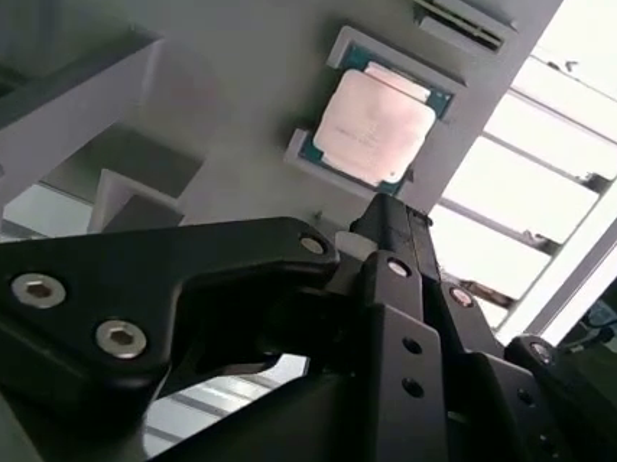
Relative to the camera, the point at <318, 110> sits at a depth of 26 cm.
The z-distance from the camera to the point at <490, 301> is 31 cm.
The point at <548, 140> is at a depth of 26 cm.
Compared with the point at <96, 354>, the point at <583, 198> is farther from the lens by 20 cm.
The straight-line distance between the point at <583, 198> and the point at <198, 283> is 23 cm.
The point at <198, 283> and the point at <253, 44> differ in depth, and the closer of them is the point at <198, 283>.
